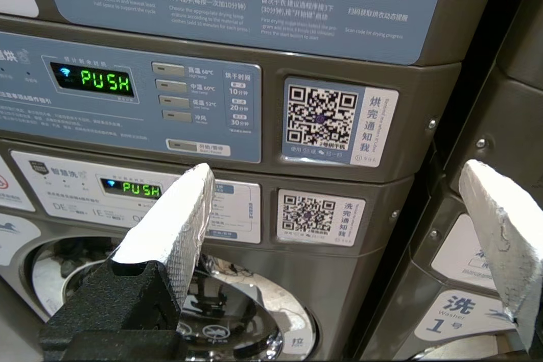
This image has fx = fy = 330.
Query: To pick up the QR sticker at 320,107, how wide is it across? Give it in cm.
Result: Looks like 6.2 cm.
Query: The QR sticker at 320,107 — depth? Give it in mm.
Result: The depth is 301 mm.
